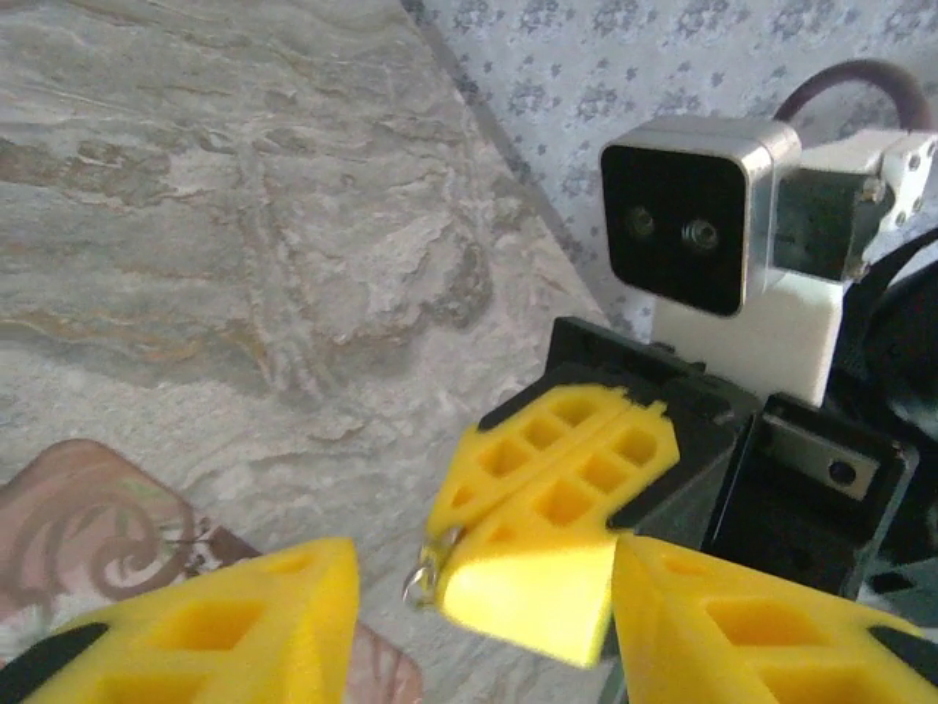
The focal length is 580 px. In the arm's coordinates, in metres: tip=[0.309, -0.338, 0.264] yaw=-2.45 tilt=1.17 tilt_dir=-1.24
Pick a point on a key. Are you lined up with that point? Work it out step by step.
Key: pixel (425, 577)
Where the gripper would land if lowered straight down: (123, 671)
Offset right in the image ≈ 0.008 m
Offset up in the image ≈ 0.005 m
Image right, in the arm's axes = (cos(yaw), sin(yaw)) = (cos(-2.45), sin(-2.45)) = (-0.770, -0.638)
Image up, in the arm's axes = (-sin(yaw), cos(yaw)) = (0.638, -0.770)
Move = offset right × image right + offset up × image up = 0.008 × (-0.770, -0.638) + 0.005 × (0.638, -0.770) = (-0.003, -0.009) m
New position = tip + move = (0.309, -0.338) + (-0.003, -0.009) = (0.306, -0.347) m
Length of the move = √((-0.003)² + (-0.009)²) = 0.009 m
Lined up (within 0.02 m)? 0.009 < 0.02, so yes
